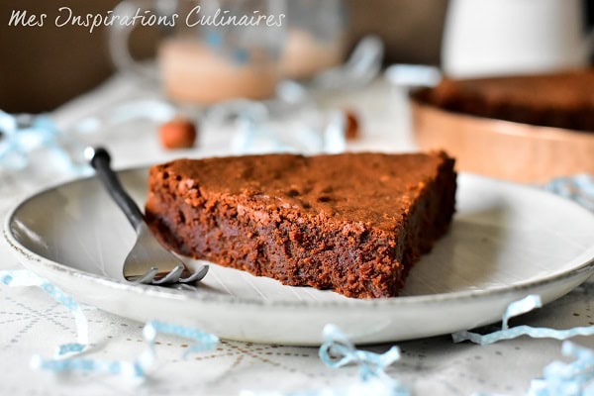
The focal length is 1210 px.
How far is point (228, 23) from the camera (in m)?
0.674
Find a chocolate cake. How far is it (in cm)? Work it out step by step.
Location: (306, 214)
Edges: (146, 211), (448, 220)
Size in the image = √((448 - 146)² + (220 - 211)²) = 302 px
Real size ≈ 10.3 cm
Depth = focal length × real size / size in the image = 1210 × 10.3 / 302 = 41.3 cm
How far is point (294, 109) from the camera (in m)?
0.707
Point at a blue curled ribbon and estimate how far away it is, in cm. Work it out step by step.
Location: (350, 354)
Edges: (323, 344), (388, 365)
Size in the image = √((388 - 323)² + (365 - 344)²) = 68 px
Real size ≈ 2.0 cm
Depth = focal length × real size / size in the image = 1210 × 2.0 / 68 = 35.6 cm
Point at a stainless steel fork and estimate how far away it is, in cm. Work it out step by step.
Location: (146, 243)
Edges: (88, 148), (171, 283)
Size in the image = √((171 - 88)² + (283 - 148)²) = 158 px
Real size ≈ 5.2 cm
Depth = focal length × real size / size in the image = 1210 × 5.2 / 158 = 39.8 cm
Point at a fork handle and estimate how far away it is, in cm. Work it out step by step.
Location: (115, 186)
Edges: (93, 148), (140, 226)
Size in the image = √((140 - 93)² + (226 - 148)²) = 91 px
Real size ≈ 3.3 cm
Depth = focal length × real size / size in the image = 1210 × 3.3 / 91 = 43.9 cm
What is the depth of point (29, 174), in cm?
55.0
